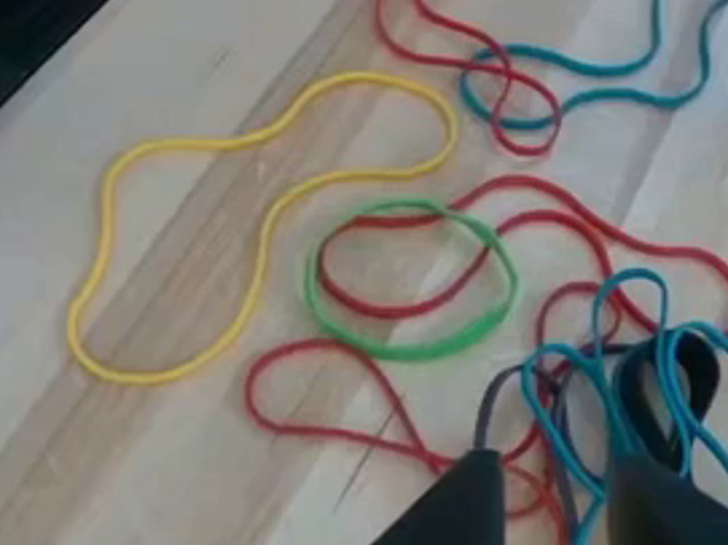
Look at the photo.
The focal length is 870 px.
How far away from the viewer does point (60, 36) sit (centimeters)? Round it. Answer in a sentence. Point (60, 36) appears at a camera distance of 30 centimeters.
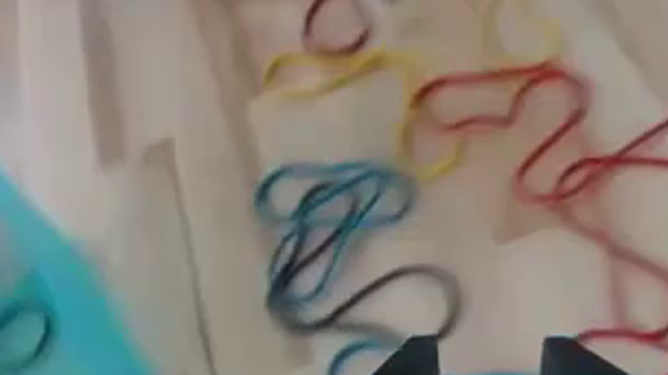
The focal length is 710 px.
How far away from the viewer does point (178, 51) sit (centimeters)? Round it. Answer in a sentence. Point (178, 51) appears at a camera distance of 43 centimeters.
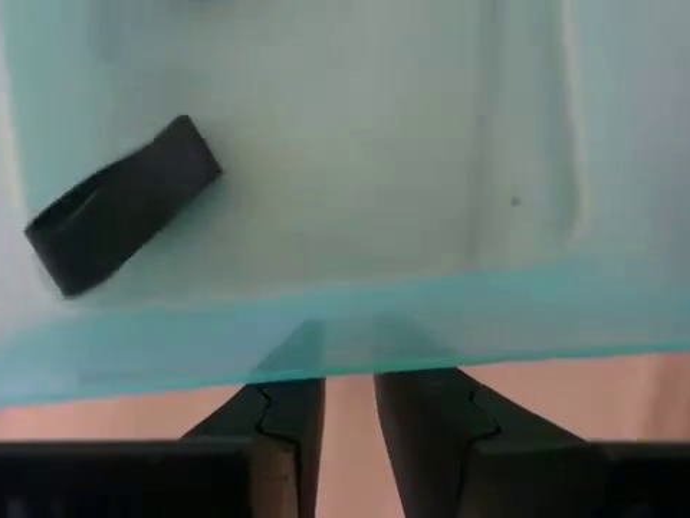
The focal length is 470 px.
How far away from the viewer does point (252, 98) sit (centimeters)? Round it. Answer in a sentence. Point (252, 98) appears at a camera distance of 14 centimeters.
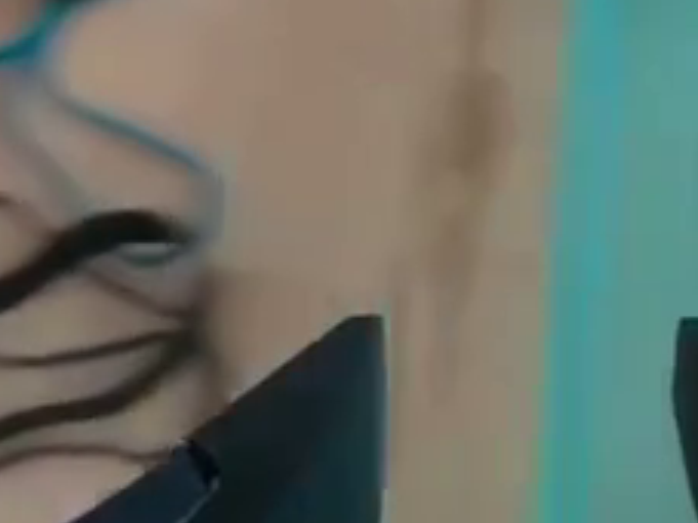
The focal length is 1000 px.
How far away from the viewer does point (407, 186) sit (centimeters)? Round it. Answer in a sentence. Point (407, 186) appears at a camera distance of 25 centimeters.
